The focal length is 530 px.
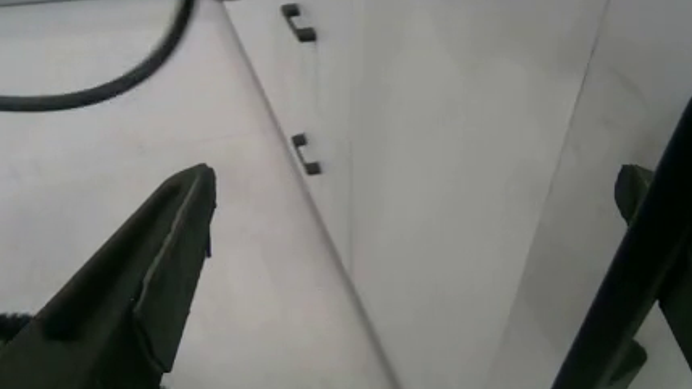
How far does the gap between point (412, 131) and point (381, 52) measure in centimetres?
10.2

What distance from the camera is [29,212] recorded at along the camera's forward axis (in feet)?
3.613

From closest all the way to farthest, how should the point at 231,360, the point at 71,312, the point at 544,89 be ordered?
1. the point at 71,312
2. the point at 544,89
3. the point at 231,360

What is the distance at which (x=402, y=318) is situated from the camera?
0.612 meters

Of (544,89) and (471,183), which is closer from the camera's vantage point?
(544,89)

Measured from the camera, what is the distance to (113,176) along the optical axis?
3.873ft

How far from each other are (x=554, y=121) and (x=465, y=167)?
0.385 ft

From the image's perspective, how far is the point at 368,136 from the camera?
62.9 cm

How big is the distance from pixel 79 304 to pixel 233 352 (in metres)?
0.805

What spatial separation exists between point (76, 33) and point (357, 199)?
1414mm

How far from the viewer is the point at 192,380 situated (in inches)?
31.66

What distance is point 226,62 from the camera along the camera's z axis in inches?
61.95

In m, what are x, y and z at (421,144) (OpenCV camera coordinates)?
(0.068, -0.045, 0.472)

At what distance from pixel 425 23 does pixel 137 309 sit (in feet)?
1.277

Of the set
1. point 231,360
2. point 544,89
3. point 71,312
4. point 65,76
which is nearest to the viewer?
point 71,312

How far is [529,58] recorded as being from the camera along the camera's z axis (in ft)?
0.963

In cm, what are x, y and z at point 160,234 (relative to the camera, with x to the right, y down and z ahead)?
(-3.3, 0.7, 9.4)

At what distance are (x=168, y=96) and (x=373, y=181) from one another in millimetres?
971

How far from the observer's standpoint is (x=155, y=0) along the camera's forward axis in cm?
186.1

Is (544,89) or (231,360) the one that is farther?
(231,360)

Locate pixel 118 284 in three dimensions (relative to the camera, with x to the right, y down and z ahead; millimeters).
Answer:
(-36, 14, 84)

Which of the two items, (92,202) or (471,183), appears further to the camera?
(92,202)

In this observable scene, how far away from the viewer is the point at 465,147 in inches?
15.35
